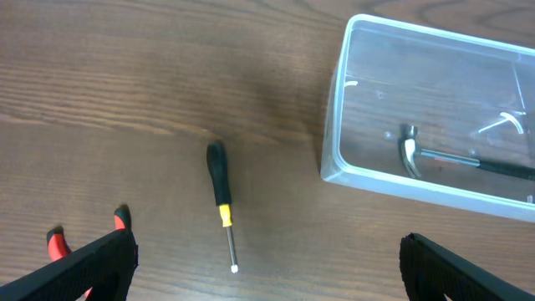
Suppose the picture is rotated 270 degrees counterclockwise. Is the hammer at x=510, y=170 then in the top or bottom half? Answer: bottom
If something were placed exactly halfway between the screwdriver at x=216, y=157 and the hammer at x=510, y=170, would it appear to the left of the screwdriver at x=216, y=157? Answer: no
